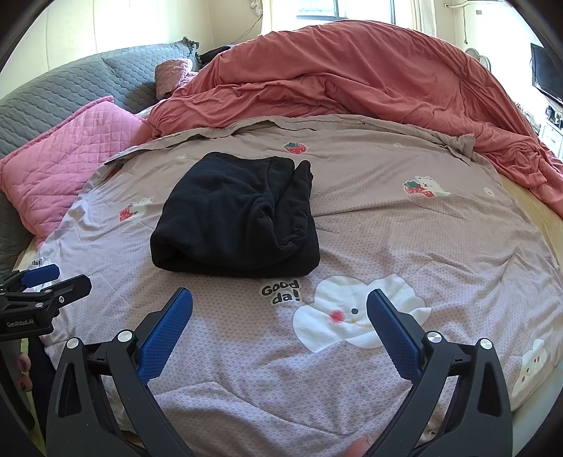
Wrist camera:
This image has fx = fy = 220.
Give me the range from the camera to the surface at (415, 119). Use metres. 0.485
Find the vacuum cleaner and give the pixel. no vacuum cleaner visible
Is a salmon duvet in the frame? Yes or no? yes
